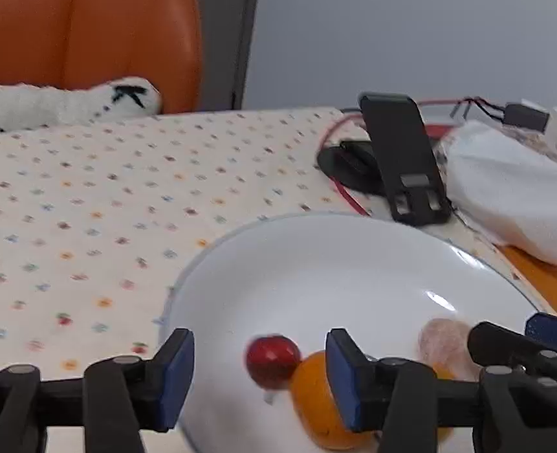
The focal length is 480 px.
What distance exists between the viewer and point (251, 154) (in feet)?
1.385

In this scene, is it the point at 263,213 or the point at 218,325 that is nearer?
the point at 218,325

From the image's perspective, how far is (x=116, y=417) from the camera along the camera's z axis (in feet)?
0.258

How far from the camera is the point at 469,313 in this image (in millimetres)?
268

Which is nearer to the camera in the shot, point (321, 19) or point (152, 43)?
point (152, 43)

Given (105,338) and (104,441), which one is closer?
(104,441)

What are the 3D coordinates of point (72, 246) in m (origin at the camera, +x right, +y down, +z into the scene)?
(-0.131, 0.013, 0.288)

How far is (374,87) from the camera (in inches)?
46.92

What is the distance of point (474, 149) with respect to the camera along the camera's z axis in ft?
1.259

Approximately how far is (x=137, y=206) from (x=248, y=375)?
0.167 meters

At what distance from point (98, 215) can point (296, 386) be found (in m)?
0.195

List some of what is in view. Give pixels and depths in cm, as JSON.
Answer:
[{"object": "plate", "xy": [350, 259], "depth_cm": 28.5}]

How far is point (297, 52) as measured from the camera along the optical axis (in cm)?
146.7

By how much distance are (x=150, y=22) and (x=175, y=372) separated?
637 mm

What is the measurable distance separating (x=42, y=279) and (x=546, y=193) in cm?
36.7

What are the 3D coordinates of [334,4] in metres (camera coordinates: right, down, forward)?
(0.163, -0.632, 1.266)

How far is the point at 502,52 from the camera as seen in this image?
0.837m

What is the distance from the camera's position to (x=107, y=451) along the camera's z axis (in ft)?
0.221
